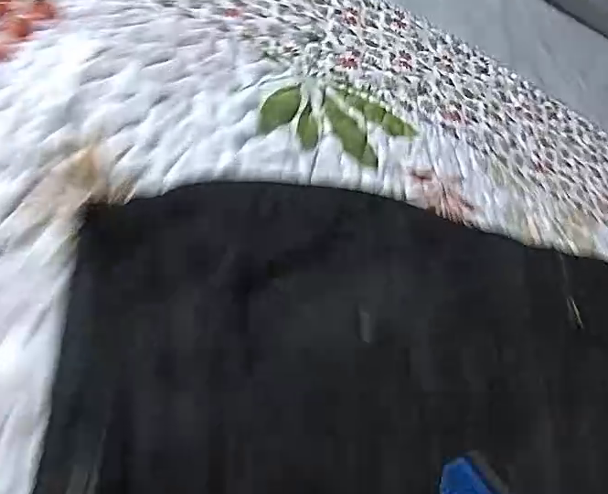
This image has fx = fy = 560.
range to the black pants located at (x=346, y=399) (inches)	9.8
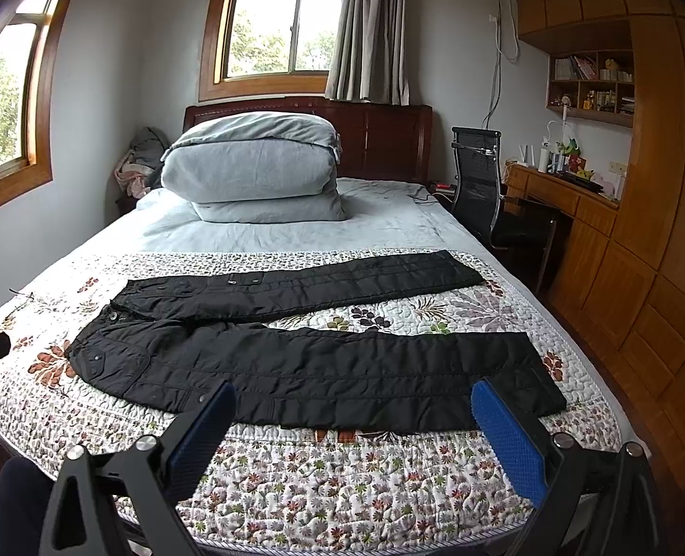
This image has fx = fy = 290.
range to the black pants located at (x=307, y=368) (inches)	18.0
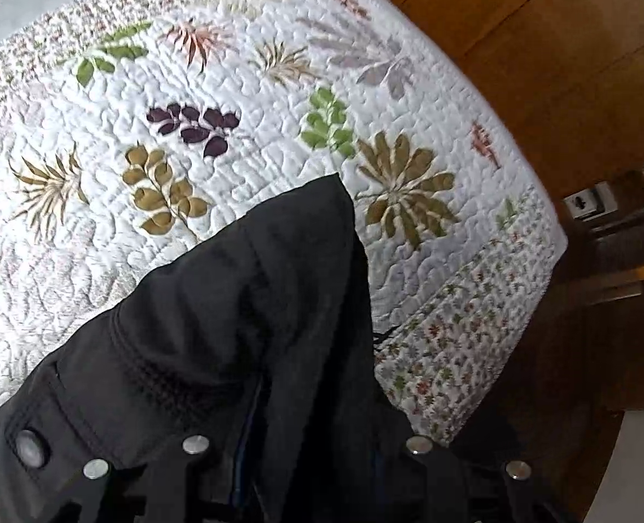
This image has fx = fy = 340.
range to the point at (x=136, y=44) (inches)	11.4
